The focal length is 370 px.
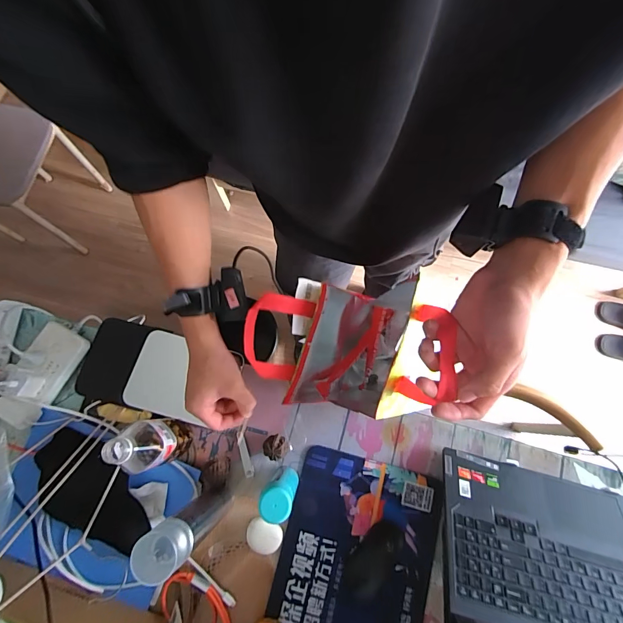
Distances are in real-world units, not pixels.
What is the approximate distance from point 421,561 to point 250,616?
0.954 ft

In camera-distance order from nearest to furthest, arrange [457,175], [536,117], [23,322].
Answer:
[536,117] → [457,175] → [23,322]

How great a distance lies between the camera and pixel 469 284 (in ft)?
1.183

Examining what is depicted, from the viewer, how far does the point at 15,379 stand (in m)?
0.630

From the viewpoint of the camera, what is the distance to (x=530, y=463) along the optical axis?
646 mm

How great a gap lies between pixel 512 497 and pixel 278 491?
382 millimetres

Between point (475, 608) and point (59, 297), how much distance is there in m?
1.692

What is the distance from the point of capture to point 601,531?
1.857 feet

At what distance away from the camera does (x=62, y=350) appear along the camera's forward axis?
0.696m

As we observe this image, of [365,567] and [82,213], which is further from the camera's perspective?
[82,213]

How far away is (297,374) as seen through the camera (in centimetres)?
52.9

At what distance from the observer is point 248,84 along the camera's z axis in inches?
8.99

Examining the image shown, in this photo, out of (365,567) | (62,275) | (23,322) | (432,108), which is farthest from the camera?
(62,275)

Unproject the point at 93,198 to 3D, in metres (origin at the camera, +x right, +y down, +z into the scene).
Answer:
(-0.968, -0.500, 1.636)

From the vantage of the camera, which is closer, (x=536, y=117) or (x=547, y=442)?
(x=536, y=117)

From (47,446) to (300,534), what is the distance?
1.520ft

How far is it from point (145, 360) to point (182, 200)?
387mm

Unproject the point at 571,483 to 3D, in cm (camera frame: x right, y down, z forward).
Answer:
(43.6, 28.8, 62.0)

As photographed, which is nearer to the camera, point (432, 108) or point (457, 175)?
point (432, 108)

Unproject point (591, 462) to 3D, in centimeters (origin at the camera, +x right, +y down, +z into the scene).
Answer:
(50.9, 27.4, 67.1)

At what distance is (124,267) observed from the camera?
5.206ft

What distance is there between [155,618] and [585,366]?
1.588 metres

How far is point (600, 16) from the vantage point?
21.6 centimetres
